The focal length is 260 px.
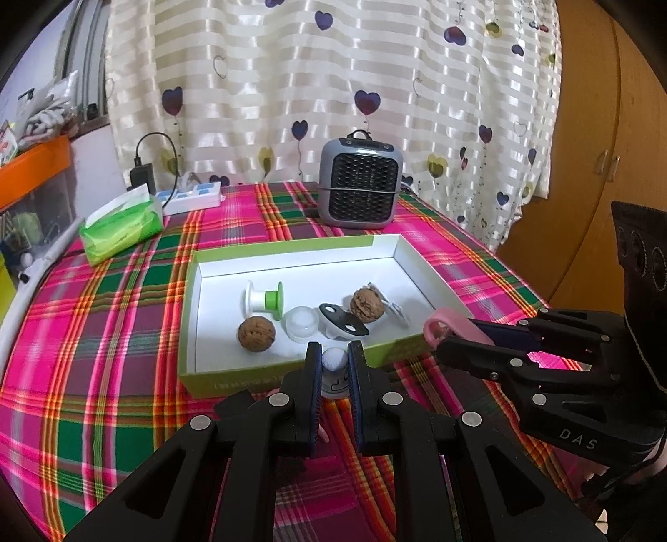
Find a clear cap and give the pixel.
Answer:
[301,323]

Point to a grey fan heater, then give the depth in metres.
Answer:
[361,187], 0.340 metres

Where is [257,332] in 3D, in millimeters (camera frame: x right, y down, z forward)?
(-57, 37, 185)

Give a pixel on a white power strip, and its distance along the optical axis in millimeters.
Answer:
(192, 198), 380 millimeters

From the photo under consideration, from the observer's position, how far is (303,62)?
36.9 centimetres

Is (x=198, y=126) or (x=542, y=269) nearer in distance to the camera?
(x=198, y=126)

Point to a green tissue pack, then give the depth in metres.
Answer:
(121,227), 0.268 metres

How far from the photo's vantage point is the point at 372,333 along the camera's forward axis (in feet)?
0.738

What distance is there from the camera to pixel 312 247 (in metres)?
0.279

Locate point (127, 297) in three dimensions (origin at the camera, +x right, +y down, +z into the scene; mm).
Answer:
(-230, 17, 218)

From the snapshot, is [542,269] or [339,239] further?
[542,269]

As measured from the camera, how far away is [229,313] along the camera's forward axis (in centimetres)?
22.4

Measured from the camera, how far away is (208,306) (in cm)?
22.6

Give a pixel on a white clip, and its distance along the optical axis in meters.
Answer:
(396, 311), 0.238 meters

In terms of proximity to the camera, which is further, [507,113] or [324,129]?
[507,113]

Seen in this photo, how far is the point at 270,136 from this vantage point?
47.1 cm

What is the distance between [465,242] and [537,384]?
0.372 metres

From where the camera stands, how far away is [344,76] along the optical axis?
0.445m

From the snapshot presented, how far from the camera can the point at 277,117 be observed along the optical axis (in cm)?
44.3

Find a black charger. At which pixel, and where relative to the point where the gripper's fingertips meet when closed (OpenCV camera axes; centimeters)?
(142, 175), offset (-33.8, -22.5, 20.1)

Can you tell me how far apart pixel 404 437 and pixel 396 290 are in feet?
0.736

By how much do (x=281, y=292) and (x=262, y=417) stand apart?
153mm

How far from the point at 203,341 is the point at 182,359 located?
1.88 inches
